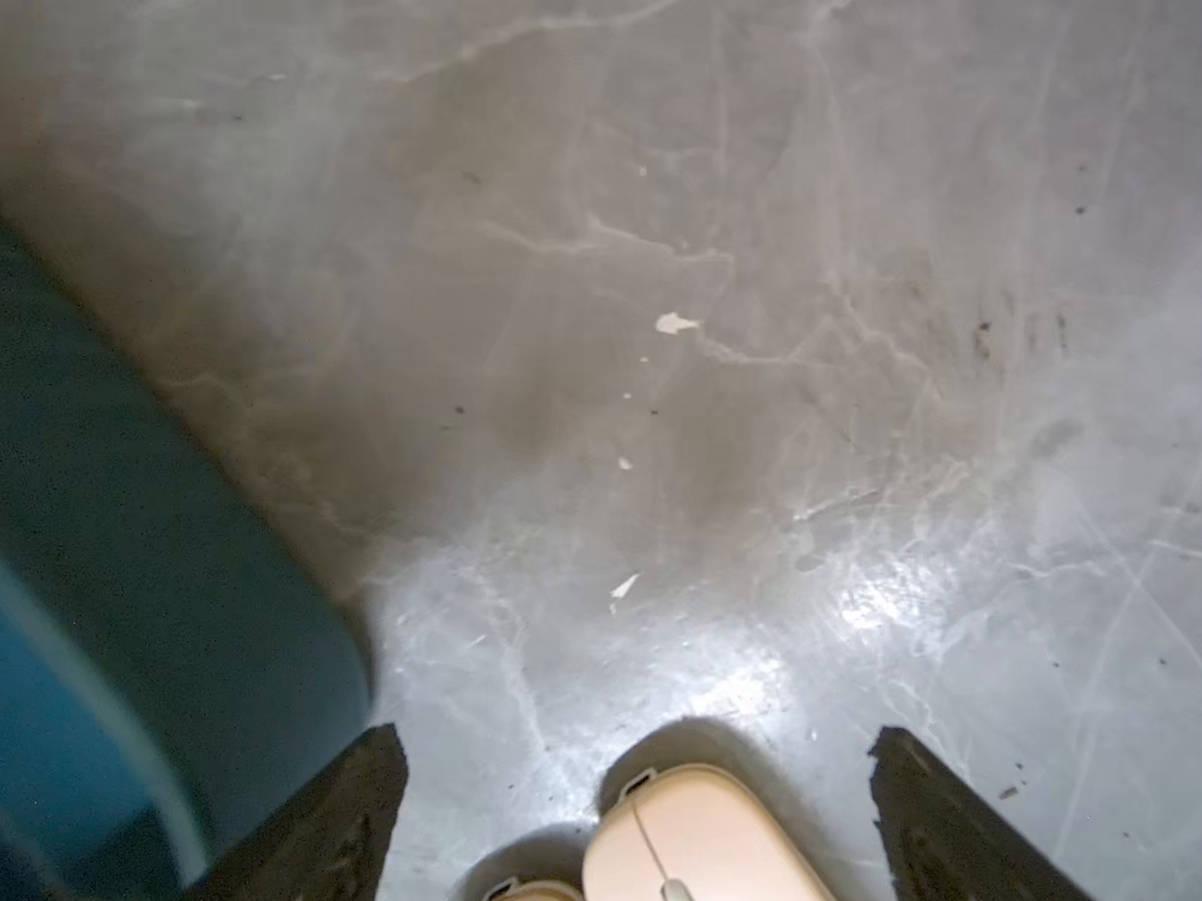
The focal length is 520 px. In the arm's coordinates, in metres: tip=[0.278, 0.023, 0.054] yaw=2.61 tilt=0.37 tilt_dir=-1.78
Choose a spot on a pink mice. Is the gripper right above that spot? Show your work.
Pink mice: at (702, 842)
Spot straight below the gripper: (645, 632)
Error right in the picture: about 0.017 m
Error up in the picture: about -0.055 m
Picture right, in the arm's axes = (cos(yaw), sin(yaw)) = (cos(2.61), sin(2.61)) = (-0.862, 0.507)
Picture up, in the arm's axes = (-sin(yaw), cos(yaw)) = (-0.507, -0.862)
Move = error right * picture right + error up * picture up = 0.017 * (-0.862, 0.507) + (-0.055) * (-0.507, -0.862) = (0.013, 0.056) m
Target = tip + move = (0.278, 0.023) + (0.013, 0.056) = (0.291, 0.079) m
Distance to move = sqrt(0.013^2 + 0.056^2) = 0.057 m
Lined up (within 0.02 m)? 0.057 >= 0.02, so no
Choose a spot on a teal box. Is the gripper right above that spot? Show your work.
Teal box: at (34, 478)
Spot straight below the gripper: (645, 632)
Error right in the picture: about -0.106 m
Error up in the picture: about 0.047 m
Picture right, in the arm's axes = (cos(yaw), sin(yaw)) = (cos(2.61), sin(2.61)) = (-0.862, 0.507)
Picture up, in the arm's axes = (-sin(yaw), cos(yaw)) = (-0.507, -0.862)
Move = error right * picture right + error up * picture up = -0.106 * (-0.862, 0.507) + 0.047 * (-0.507, -0.862) = (0.068, -0.094) m
Target = tip + move = (0.278, 0.023) + (0.068, -0.094) = (0.346, -0.071) m
Distance to move = sqrt(0.068^2 + (-0.094)^2) = 0.116 m
Lined up (within 0.02 m)? 0.116 >= 0.02, so no
